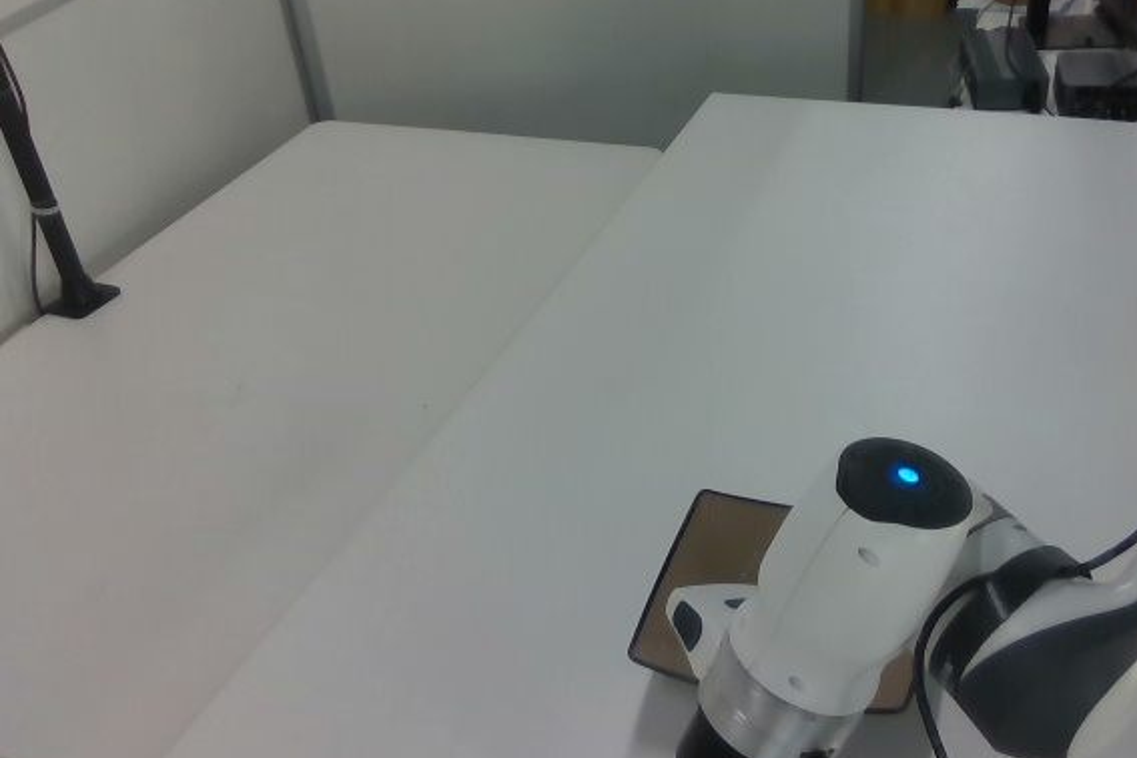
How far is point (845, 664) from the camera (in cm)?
61.9
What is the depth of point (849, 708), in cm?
64.1
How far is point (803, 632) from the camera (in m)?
0.61
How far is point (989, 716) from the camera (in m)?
0.63
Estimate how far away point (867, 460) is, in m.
0.61
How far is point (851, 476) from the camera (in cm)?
60.1
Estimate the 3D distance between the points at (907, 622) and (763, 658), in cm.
7.8
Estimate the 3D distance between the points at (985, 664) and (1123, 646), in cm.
6.8
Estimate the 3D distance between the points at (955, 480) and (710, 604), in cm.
17.0
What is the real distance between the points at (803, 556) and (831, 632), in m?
0.04
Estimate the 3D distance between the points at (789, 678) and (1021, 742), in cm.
12.4
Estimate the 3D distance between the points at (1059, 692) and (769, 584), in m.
0.15
